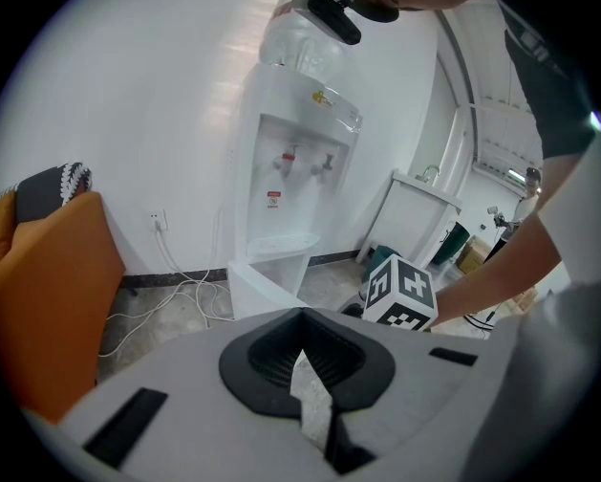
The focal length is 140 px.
(1) How far would I have to move to get from the spot at (253, 159) to the spot at (300, 259) in a straight line in cm? Number only.
Solution: 39.3
(2) Quick sanity check: the spot at (203, 322) more than 100 centimeters out from the camera?
Solution: No.
(3) Is the spot at (189, 300) further back in the scene than the spot at (219, 150)?
Solution: Yes.
(4) How far away does the spot at (300, 259) sit from the point where this was shot in cm? Number only.
Solution: 55.8
